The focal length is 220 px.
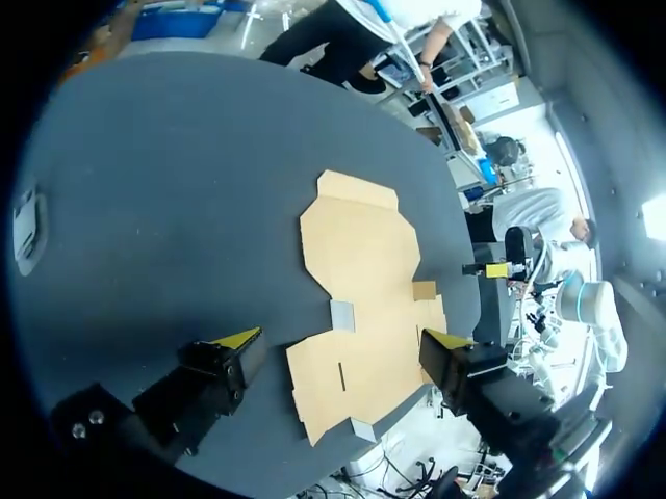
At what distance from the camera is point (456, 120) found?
3.662ft

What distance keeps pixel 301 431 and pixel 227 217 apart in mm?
271

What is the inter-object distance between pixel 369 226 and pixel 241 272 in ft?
0.71

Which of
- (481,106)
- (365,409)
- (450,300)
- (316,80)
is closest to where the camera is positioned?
(365,409)

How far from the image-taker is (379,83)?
1.21 meters

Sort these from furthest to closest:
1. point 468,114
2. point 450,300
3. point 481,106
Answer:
point 481,106
point 468,114
point 450,300

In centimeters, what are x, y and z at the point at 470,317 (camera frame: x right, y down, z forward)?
(41.8, 19.8, 61.0)

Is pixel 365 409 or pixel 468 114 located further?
pixel 468 114

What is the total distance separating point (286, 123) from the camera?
0.28m

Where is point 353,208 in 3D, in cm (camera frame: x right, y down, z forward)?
(1.6, -7.5, 33.5)

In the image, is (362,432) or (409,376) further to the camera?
(409,376)

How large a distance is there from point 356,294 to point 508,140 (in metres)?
4.21

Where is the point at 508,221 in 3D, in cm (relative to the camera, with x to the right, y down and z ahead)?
(118.0, -25.1, 122.5)

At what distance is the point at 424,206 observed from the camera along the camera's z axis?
0.51 metres

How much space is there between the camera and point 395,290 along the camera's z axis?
1.202 ft

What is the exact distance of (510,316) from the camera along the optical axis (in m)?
1.30

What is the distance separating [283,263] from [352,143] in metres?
0.27

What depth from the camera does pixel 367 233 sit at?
1.130ft

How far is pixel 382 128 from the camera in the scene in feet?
1.51

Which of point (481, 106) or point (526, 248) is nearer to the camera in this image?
point (526, 248)

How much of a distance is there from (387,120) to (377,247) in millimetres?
383

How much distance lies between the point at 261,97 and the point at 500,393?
400 millimetres

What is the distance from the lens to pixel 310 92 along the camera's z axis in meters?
0.33
